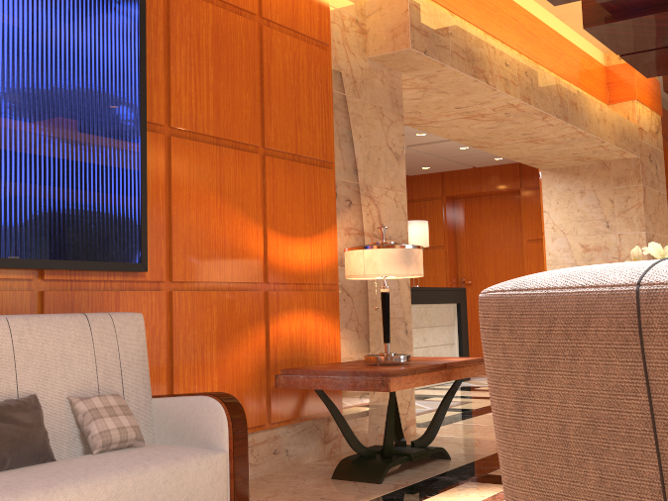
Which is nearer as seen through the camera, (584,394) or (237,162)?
(584,394)

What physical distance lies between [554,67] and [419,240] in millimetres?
2538

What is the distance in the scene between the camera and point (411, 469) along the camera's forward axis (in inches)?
202

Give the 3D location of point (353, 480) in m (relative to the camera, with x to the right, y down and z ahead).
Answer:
(0.10, 1.24, 4.81)

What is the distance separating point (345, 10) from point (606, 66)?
21.3 ft

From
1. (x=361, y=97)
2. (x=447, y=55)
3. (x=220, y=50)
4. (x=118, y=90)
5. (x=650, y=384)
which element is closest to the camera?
(x=650, y=384)

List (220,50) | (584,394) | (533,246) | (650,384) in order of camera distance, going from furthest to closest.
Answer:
(533,246)
(220,50)
(584,394)
(650,384)

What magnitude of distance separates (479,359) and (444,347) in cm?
525

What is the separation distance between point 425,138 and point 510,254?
4075 mm

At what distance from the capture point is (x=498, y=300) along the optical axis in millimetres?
901

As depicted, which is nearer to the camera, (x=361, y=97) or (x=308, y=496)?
(x=308, y=496)

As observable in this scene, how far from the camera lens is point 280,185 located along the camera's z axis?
208 inches

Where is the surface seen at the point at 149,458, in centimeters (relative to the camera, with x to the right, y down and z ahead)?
(-70, 79, 333)

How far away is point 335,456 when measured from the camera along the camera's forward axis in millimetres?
5613

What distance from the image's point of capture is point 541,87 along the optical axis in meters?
8.37

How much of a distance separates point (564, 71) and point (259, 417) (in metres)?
6.66

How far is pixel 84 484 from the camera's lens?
300 centimetres

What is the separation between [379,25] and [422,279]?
8.43 m

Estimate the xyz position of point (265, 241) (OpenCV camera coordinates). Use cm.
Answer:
(-40, -6, 514)

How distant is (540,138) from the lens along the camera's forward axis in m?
9.69

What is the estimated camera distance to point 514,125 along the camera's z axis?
8944mm

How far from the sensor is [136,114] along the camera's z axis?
13.8ft

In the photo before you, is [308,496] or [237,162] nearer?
[308,496]
